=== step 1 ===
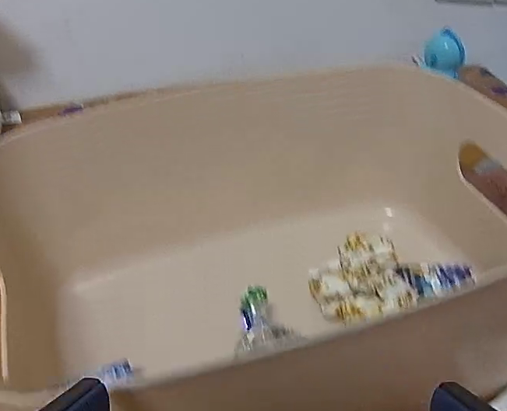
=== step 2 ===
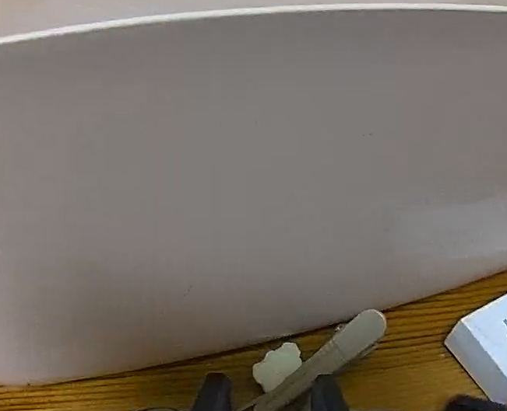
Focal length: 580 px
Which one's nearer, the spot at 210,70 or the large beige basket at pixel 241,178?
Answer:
The spot at 210,70
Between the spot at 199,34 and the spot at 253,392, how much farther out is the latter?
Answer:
~8.1 centimetres
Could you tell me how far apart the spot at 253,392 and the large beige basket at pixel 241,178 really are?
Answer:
~8.0 centimetres
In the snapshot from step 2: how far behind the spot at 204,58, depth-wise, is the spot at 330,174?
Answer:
~3.2 centimetres
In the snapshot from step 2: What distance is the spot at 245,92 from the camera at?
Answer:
~9.7 centimetres
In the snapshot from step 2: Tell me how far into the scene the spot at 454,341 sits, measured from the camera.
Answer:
~17.7 centimetres
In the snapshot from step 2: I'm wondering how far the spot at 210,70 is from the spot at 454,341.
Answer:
~13.0 centimetres
